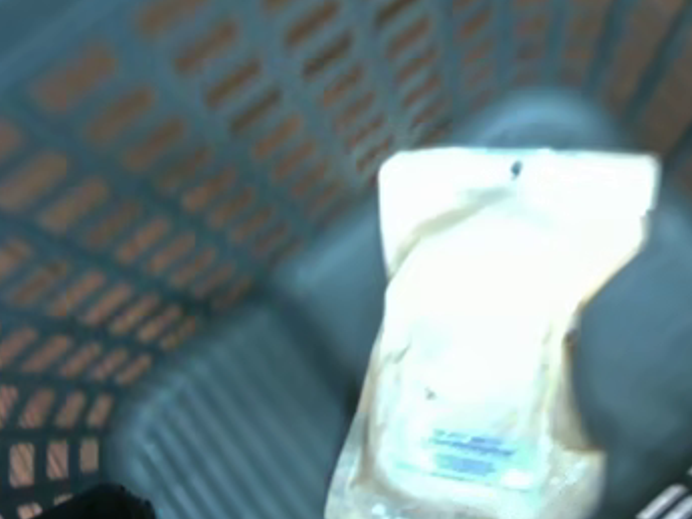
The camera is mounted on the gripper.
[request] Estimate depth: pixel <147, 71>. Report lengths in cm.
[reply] 22
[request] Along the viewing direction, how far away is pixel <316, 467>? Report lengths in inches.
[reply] 15
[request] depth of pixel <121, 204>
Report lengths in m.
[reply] 0.27
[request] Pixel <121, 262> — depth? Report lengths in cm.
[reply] 30
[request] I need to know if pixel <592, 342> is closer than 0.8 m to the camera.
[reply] Yes
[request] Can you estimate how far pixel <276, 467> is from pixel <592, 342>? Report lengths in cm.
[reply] 19
